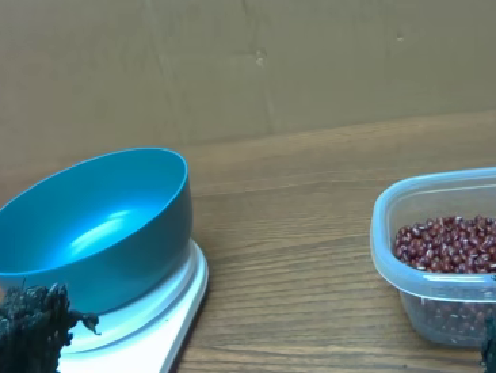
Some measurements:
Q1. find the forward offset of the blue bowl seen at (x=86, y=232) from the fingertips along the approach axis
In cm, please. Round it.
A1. Close to 26cm.

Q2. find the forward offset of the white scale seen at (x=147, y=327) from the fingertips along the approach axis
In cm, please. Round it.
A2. Close to 16cm.

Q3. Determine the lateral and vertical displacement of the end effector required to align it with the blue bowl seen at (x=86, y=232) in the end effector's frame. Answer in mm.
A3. It's 186mm to the left and 168mm down in the gripper's frame.

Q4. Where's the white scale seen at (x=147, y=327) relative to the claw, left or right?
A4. The answer is left.

